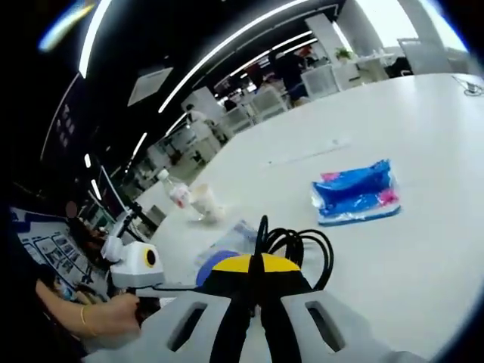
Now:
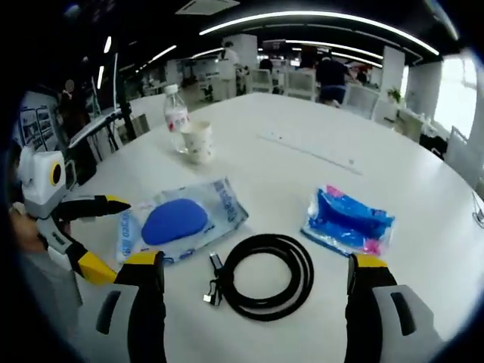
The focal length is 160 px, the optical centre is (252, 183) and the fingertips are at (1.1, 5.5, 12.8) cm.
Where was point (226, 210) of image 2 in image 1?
[252, 242]
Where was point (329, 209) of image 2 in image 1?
[332, 193]
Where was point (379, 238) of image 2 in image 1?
[389, 185]
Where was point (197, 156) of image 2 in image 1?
[212, 215]
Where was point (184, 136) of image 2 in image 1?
[194, 205]
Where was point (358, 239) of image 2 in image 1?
[370, 199]
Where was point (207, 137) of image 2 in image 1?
[212, 196]
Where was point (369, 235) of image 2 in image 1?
[379, 189]
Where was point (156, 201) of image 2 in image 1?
[197, 265]
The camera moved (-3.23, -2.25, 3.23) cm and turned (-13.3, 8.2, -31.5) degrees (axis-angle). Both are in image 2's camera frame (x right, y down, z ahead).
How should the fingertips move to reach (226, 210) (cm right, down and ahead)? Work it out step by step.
In image 1: (252, 242)
Lens distortion: too large to triangulate
Depth by eye ≈ 22.1 cm
Right of the camera = (x − centre x) × depth / focal length = (226 − 252) × 22.1 / 160 = -3.6 cm
Down from the camera = (y − centre y) × depth / focal length = (210 − 183) × 22.1 / 160 = 3.7 cm
From the fingertips = (right, down, depth) − fingertips = (-3.6, 3.7, 22.1) − (1.1, 5.5, 12.8) = (-4.7, -1.8, 9.3) cm
Between the fingers? no
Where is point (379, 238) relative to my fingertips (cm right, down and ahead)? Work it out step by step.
In image 1: (389, 185)
Lens distortion: too large to triangulate
Depth by eye ≈ 17.0 cm
Right of the camera ≈ 18.6 cm
Down from the camera ≈ 8.1 cm
From the fingertips = (right, down, depth) − fingertips = (18.6, 8.1, 17.0) − (1.1, 5.5, 12.8) = (17.5, 2.6, 4.2) cm
Between the fingers? no
